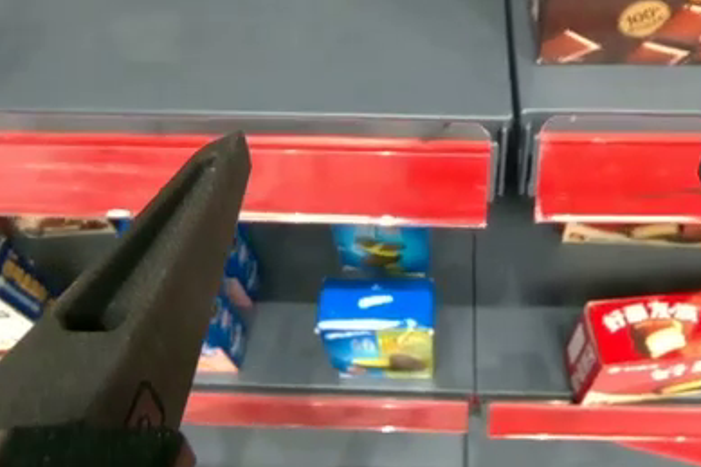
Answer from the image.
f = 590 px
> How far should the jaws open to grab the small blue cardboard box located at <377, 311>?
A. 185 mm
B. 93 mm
B. 93 mm
